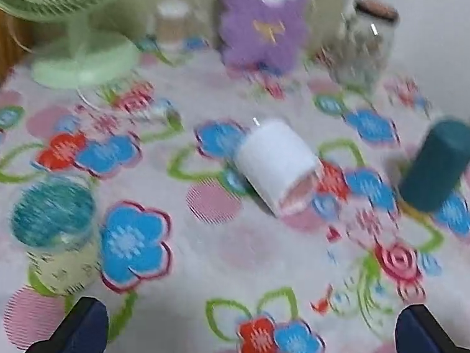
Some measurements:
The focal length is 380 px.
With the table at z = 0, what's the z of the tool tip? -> approx. 157 millimetres
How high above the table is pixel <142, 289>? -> approx. 0 millimetres
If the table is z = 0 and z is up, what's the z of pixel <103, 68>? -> approx. 18 millimetres
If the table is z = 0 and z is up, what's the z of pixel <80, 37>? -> approx. 52 millimetres
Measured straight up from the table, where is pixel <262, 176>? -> approx. 40 millimetres
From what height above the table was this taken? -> approx. 274 millimetres
